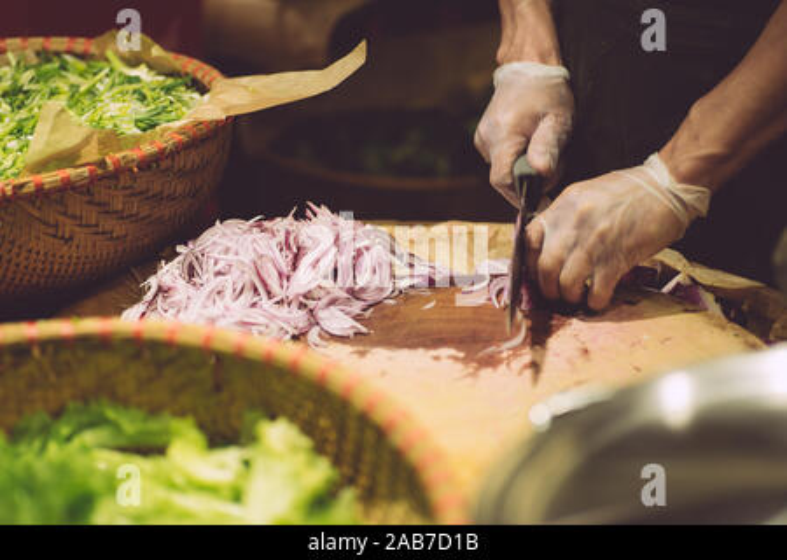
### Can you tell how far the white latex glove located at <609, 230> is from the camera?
The camera is 41.2 inches from the white latex glove located at <609, 230>.

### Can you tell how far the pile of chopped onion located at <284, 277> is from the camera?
The camera is 41.9 inches from the pile of chopped onion located at <284, 277>.

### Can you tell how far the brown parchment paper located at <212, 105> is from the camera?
The camera is 42.6 inches from the brown parchment paper located at <212, 105>.

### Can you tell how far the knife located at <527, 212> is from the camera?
The camera is 40.8 inches from the knife located at <527, 212>.

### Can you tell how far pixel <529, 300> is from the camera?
The camera is 41.8 inches from pixel <529, 300>.

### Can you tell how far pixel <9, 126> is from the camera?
The camera is 43.6 inches from pixel <9, 126>.

